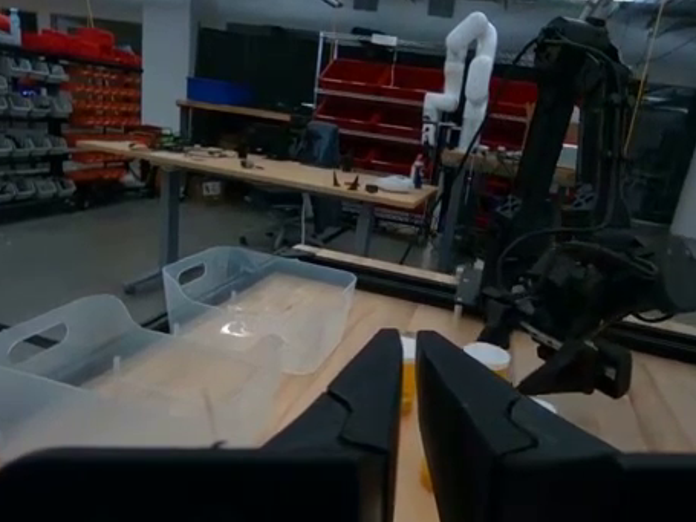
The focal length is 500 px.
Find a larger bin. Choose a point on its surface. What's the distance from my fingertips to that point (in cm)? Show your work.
Where the fingertips would meet: pixel (414, 357), depth: about 11.0 cm
Larger bin: pixel (248, 294), depth: about 71.5 cm
Ahead = object depth - fingertip depth = 71.5 - 11.0 = 60.5 cm
Right of the fingertips: about -18.4 cm
Down from the fingertips: about 1.5 cm
Distance = sqrt(ahead^2 + right^2 + down^2) = sqrt(60.5^2 + (-18.4)^2 + 1.5^2) = 63.3 cm
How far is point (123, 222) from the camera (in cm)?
399.8
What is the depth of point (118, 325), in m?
0.471
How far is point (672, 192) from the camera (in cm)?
477.6
